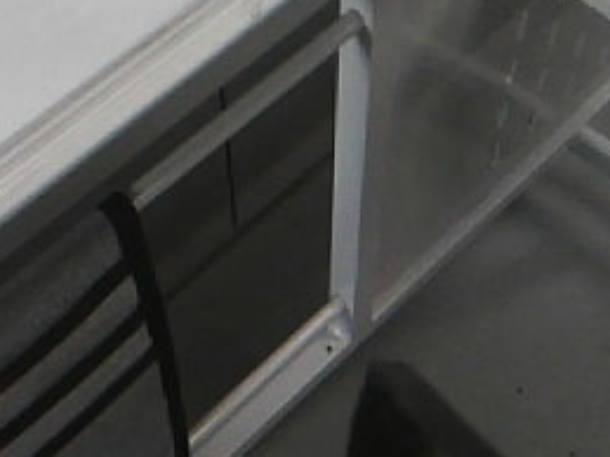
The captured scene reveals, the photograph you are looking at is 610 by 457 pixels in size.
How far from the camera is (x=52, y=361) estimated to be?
1.539 feet

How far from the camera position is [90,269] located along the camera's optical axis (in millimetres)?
455

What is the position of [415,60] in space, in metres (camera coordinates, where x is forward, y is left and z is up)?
(0.588, -0.055, 0.084)

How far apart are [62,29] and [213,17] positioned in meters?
0.052

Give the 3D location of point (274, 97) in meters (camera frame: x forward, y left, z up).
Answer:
(0.493, 0.013, 0.055)

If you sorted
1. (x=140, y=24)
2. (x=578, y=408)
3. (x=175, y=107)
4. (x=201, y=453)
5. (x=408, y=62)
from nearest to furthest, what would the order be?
1. (x=140, y=24)
2. (x=175, y=107)
3. (x=408, y=62)
4. (x=201, y=453)
5. (x=578, y=408)

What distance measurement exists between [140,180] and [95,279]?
0.142 feet

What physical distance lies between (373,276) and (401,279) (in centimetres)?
6.1

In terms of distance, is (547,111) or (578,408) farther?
(578,408)

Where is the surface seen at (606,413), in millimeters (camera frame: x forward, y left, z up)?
(1188, -281, -172)

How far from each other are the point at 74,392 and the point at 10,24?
0.219 meters

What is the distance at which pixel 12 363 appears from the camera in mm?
448

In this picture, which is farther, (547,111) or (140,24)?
(547,111)

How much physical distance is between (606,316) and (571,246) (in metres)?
0.085

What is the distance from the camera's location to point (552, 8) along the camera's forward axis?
0.691m

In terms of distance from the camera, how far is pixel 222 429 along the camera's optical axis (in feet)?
2.312

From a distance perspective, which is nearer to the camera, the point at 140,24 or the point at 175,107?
the point at 140,24

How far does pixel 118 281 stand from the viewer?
0.473 meters

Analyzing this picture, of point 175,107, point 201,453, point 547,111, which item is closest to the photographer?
point 175,107

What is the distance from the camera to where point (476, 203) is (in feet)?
2.662

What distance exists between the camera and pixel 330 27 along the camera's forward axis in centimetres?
50.1

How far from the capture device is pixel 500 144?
77.1 centimetres

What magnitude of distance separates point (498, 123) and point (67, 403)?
35.7 centimetres
